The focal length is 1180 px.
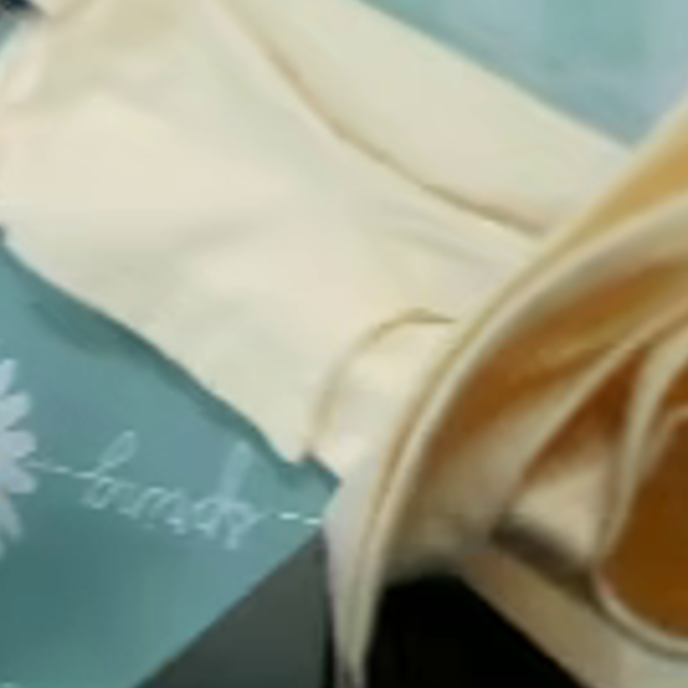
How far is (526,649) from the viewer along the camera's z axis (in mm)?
146

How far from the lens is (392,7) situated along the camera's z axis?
0.46 metres

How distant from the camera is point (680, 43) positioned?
394 millimetres

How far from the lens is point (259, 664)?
13.9cm

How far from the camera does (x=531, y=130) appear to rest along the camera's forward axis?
1.352ft

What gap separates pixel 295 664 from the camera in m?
0.14

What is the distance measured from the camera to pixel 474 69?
1.405 ft

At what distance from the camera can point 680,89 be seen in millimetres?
393
